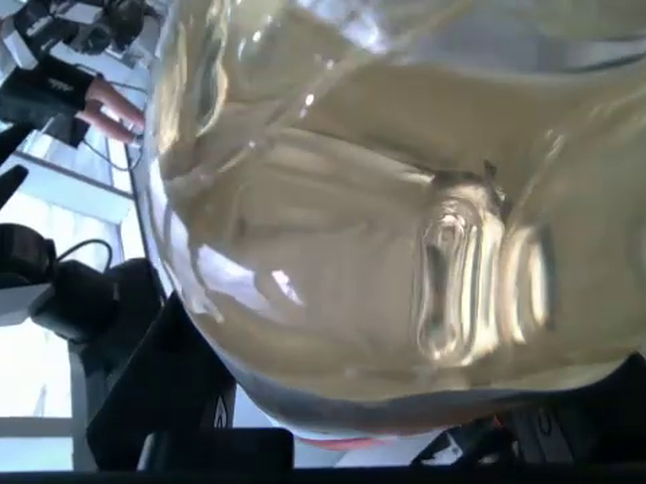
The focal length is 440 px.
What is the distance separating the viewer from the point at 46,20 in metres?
0.974

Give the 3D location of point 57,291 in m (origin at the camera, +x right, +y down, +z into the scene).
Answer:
(-0.264, 0.049, 0.434)

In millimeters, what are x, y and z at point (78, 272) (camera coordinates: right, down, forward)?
(-257, 32, 459)

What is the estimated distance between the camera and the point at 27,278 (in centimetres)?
40.9

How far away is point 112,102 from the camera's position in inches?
63.43

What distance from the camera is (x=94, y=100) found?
5.146 ft

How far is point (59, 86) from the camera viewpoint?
1487 mm

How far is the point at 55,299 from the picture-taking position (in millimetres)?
433

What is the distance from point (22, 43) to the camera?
3.193 feet

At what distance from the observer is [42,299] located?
0.423 metres

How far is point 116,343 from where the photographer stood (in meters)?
0.462
